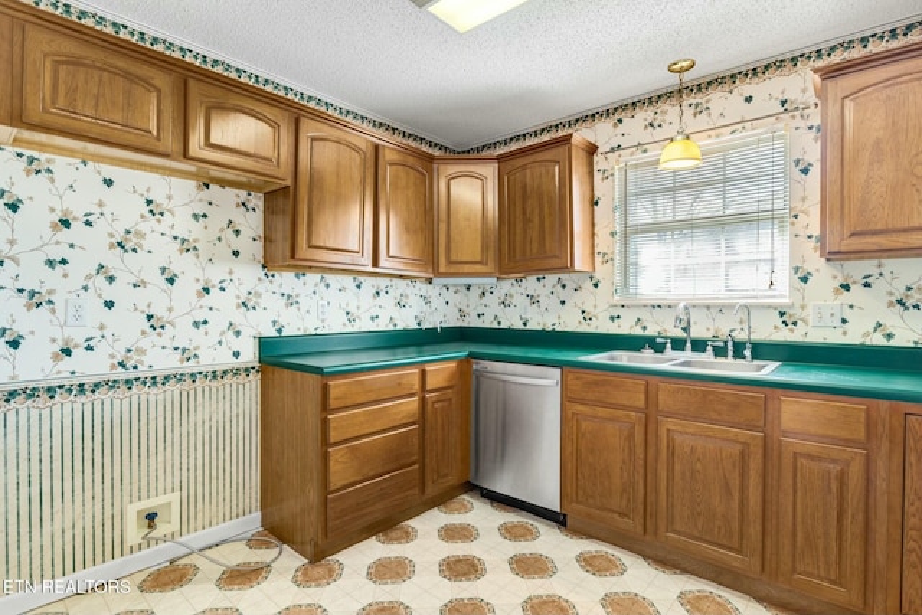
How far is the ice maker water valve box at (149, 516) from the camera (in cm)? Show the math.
Opposite edges: (125, 526), (179, 512)
Physical size ~ 25.5 cm
Size in the image = sqrt((179 - 125)**2 + (526 - 512)**2) = 56 px
Focal length ~ 460 px
Distance from the camera = focal length * physical size / size in the image = 460 * 25.5 / 56 = 209.5 cm
